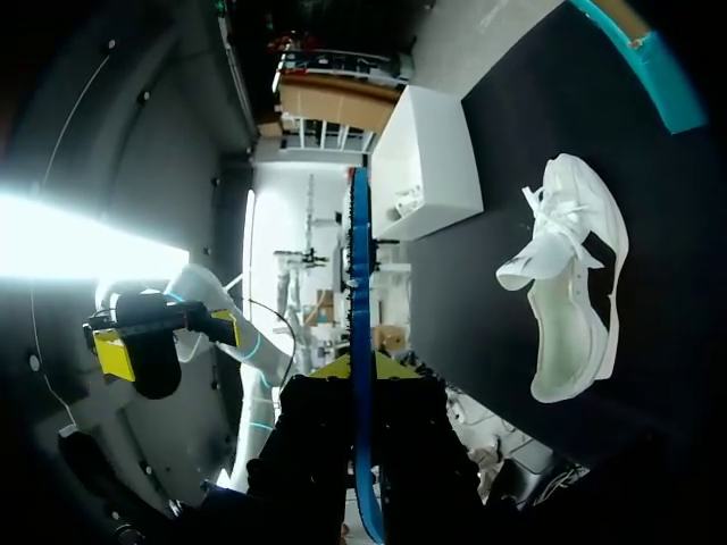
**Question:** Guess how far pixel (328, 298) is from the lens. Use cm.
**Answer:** 440.0

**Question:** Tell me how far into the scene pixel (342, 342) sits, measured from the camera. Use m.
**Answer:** 4.597

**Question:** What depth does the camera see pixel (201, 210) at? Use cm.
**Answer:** 369.3

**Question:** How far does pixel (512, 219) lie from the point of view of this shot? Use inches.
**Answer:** 14.1

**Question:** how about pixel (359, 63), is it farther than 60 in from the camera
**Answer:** Yes.

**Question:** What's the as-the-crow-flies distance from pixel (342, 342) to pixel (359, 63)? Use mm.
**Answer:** 4798

